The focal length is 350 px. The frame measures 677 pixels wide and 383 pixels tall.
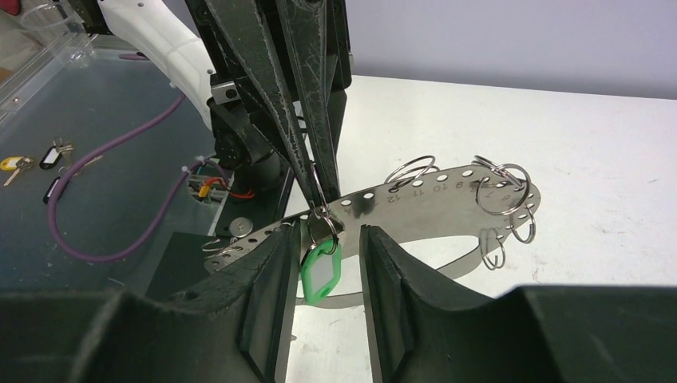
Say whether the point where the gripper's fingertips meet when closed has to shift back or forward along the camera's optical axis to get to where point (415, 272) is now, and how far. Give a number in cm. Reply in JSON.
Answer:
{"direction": "back", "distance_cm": 5.8}

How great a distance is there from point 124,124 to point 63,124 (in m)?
0.105

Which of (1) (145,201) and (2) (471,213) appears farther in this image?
(1) (145,201)

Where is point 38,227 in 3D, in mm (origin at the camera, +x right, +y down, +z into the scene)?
(-395, 48, 454)

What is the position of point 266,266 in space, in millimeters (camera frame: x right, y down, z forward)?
(-19, 21, 97)

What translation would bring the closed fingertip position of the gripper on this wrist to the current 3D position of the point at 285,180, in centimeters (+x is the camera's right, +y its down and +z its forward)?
(-6.8, -3.3, 33.7)

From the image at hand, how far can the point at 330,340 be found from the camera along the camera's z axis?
1.205 ft

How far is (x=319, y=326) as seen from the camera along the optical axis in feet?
1.233

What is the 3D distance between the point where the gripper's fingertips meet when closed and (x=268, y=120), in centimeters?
6.7

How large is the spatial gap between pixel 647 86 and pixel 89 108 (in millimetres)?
980

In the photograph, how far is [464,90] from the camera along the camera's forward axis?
0.615 meters

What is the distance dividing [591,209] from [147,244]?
0.587m

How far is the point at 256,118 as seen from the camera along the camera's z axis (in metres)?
0.181

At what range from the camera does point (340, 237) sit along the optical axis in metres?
0.152

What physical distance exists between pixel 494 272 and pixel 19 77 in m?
0.863

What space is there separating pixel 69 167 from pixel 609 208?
774mm

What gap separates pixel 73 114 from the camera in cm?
58.5

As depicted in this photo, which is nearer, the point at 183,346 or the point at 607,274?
the point at 183,346

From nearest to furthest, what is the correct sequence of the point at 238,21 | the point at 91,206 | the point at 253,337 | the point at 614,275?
1. the point at 253,337
2. the point at 238,21
3. the point at 614,275
4. the point at 91,206

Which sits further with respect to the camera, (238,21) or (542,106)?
(542,106)

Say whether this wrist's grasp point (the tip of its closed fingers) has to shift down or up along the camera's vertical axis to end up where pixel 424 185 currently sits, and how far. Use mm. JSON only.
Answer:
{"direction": "up", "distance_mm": 20}

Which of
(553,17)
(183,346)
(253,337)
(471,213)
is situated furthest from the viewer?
(553,17)

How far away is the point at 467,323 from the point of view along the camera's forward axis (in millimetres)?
44

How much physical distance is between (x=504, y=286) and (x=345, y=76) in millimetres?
334

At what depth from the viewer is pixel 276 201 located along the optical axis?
46.6 cm

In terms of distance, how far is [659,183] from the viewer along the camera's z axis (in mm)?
488

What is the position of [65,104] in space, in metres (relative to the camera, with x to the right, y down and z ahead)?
(-0.474, -0.151, 0.600)
